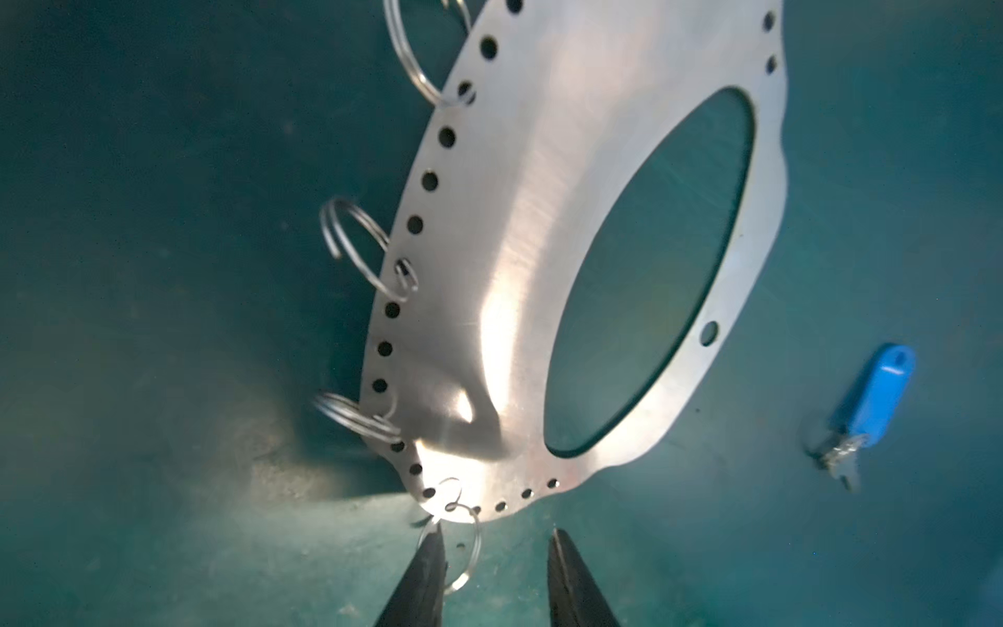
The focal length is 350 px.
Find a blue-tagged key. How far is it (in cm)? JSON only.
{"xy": [896, 360], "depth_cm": 16.7}
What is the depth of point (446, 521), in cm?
11.5
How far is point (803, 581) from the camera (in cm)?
22.1
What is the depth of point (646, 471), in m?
0.14
